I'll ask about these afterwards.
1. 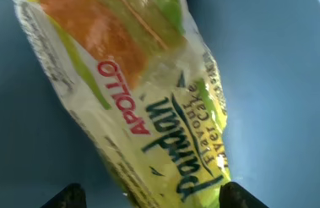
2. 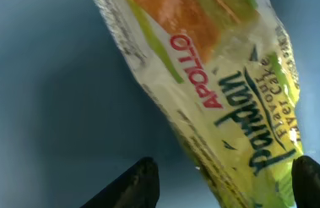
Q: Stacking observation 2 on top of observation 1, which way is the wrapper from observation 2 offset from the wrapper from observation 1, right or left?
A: right
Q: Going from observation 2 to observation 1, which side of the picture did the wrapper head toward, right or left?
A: left
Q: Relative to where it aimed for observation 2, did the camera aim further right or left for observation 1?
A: right
